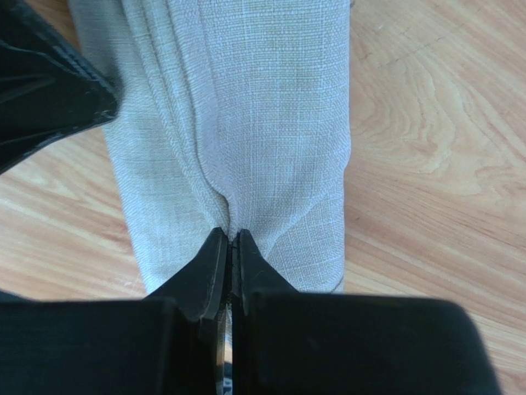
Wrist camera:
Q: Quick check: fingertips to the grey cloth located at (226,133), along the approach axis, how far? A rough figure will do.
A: 0.03 m
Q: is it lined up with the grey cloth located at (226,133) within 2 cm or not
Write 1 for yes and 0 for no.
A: 0
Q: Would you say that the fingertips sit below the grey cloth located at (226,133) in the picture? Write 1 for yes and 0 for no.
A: 1
